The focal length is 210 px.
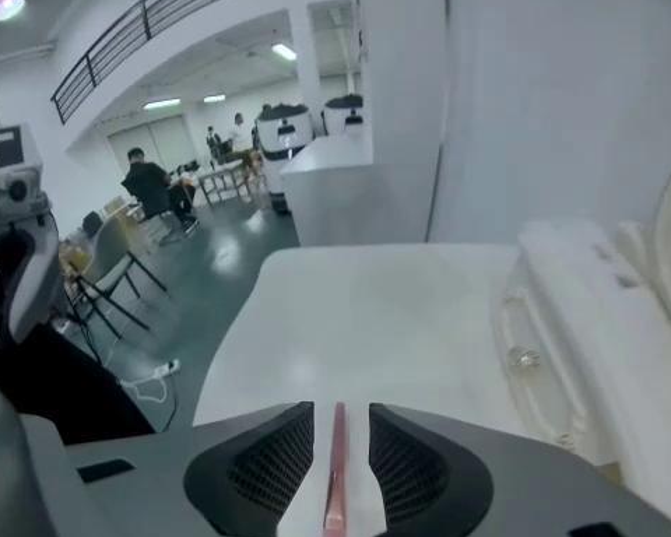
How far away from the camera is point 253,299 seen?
0.259 meters

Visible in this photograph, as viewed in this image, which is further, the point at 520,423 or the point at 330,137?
the point at 330,137

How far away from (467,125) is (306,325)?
0.659 meters

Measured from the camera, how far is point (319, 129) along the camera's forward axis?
6.863 ft

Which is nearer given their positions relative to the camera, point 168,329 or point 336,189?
point 336,189

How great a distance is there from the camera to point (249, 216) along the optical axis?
8.235 ft

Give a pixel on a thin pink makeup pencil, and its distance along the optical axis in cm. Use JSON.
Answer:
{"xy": [333, 478], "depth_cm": 10.6}

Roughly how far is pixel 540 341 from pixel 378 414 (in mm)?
130

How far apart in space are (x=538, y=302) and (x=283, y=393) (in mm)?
220

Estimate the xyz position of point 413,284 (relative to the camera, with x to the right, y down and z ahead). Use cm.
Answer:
(9.4, 1.8, 24.6)

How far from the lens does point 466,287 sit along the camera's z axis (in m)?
0.232

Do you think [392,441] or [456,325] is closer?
[392,441]

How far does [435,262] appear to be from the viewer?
27.4cm

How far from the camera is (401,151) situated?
2.266 feet

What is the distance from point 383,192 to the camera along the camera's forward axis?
31.28 inches

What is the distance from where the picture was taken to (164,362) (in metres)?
1.065

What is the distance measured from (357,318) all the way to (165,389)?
1.389 meters

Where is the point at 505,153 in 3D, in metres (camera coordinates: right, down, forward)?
(0.344, -0.252, 0.345)
